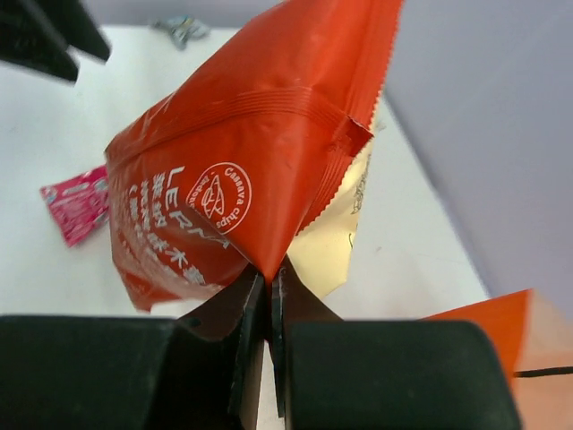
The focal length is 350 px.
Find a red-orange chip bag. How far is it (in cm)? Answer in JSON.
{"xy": [227, 167], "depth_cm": 12.4}
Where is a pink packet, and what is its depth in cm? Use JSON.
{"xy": [76, 201], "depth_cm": 46.0}
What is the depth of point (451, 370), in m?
0.031
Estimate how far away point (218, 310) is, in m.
0.083
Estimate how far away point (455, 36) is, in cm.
57.2
